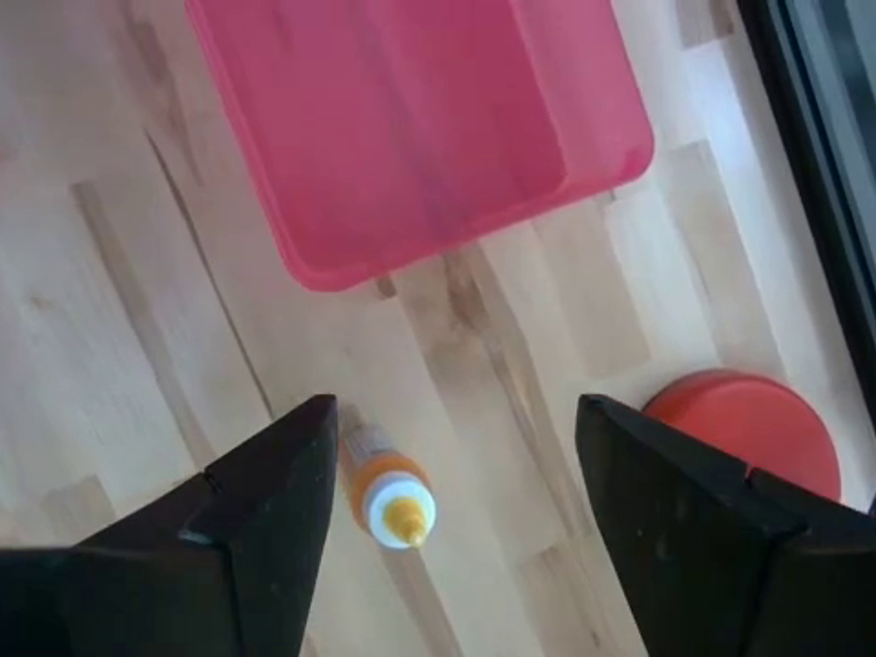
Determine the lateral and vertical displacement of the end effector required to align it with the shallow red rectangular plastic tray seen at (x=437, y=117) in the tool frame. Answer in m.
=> right by 0.001 meters and up by 0.050 meters
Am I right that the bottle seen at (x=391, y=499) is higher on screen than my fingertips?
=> no
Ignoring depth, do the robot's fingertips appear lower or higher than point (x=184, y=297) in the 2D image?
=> lower
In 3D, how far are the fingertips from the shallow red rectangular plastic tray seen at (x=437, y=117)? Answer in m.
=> 0.258 meters
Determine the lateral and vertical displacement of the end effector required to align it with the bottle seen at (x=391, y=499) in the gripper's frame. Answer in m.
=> left by 0.020 meters and down by 0.085 meters
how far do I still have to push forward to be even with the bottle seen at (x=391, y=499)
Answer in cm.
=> 9.5 centimeters
